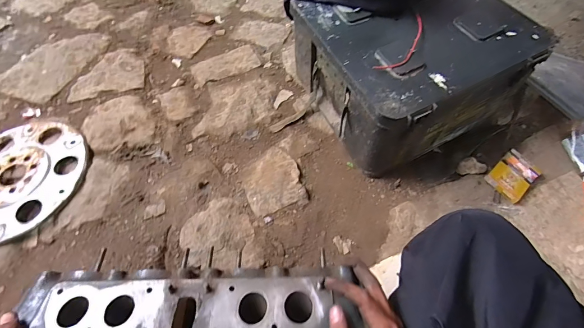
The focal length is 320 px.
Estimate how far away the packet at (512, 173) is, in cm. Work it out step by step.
Opposite edges: (528, 161), (498, 193)
Real size ≈ 8.8 cm
Apparent size = √((528 − 498)² + (193 − 161)²) = 44 px
Depth = focal length × real size / apparent size = 320 × 8.8 / 44 = 64.0 cm
